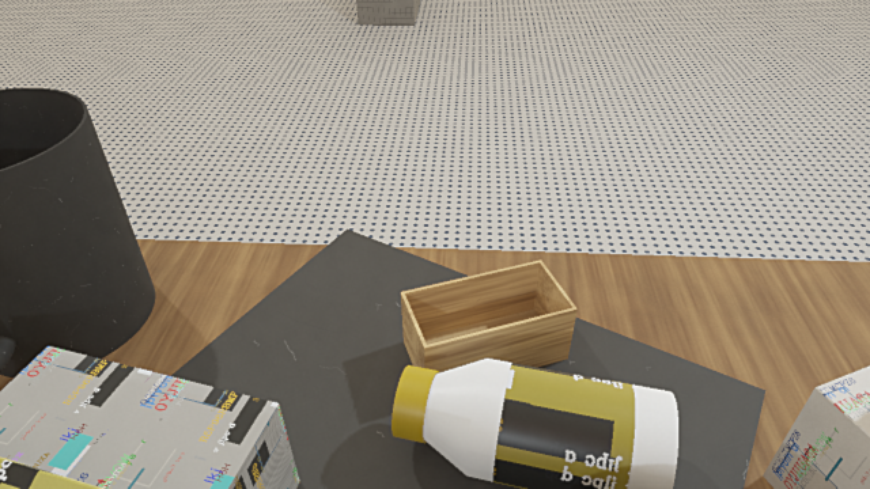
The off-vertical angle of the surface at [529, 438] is 44°.
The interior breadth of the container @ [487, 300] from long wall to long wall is 35 millimeters.
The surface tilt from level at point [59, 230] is 89°.
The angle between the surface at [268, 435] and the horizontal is 89°.
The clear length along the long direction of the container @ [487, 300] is 72 millimeters.
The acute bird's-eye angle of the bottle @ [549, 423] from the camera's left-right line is 14°.
